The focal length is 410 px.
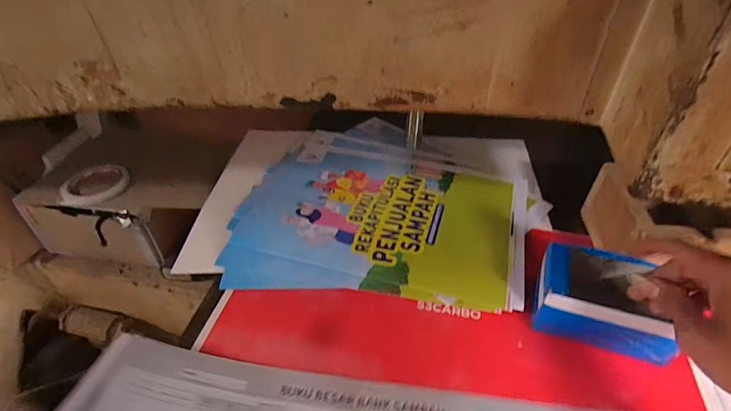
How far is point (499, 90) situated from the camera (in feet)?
1.123

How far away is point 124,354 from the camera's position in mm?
350

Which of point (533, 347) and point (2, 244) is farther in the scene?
point (2, 244)

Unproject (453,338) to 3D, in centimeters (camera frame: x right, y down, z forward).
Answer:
(8.6, 12.9, 39.4)

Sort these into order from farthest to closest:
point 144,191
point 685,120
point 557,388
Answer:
point 144,191
point 557,388
point 685,120

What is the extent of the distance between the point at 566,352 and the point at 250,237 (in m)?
0.347

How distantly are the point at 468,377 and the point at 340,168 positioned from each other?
32.5 cm

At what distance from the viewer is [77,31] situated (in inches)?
14.98

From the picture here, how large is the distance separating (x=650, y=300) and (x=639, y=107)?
159 mm

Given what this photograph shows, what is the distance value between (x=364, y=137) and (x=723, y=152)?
46.8cm

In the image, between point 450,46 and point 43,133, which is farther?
point 43,133

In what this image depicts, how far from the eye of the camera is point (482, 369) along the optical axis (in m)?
0.370

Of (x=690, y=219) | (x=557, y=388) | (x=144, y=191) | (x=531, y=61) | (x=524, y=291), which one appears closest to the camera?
(x=531, y=61)

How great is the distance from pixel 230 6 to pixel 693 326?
0.414 metres

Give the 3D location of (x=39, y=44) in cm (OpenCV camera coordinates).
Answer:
(-31.8, -15.7, 39.5)

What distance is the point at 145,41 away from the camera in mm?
377

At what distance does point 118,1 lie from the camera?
14.05 inches

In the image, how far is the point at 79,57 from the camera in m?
0.401

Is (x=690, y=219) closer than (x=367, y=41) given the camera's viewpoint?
No

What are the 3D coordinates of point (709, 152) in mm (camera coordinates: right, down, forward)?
(205, -32, 241)

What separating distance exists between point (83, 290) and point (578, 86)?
2.850ft

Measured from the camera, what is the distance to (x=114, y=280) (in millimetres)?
734

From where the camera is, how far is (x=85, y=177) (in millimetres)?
687
